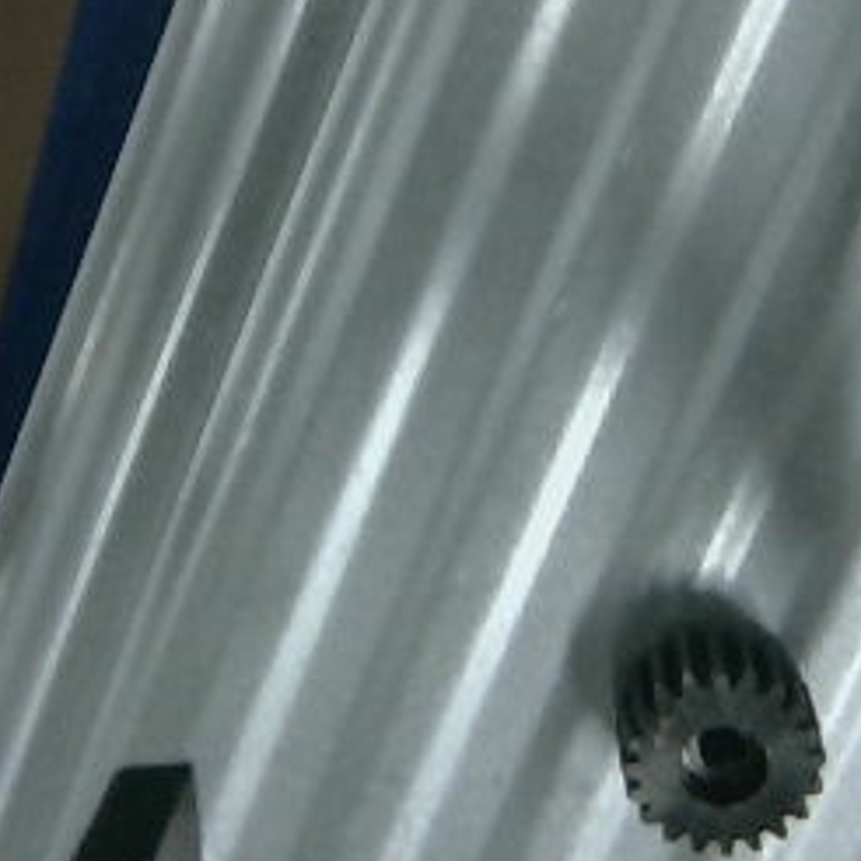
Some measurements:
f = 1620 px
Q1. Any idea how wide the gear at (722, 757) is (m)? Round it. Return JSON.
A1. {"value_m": 0.02}

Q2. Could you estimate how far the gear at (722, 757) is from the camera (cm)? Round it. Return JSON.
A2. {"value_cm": 17}

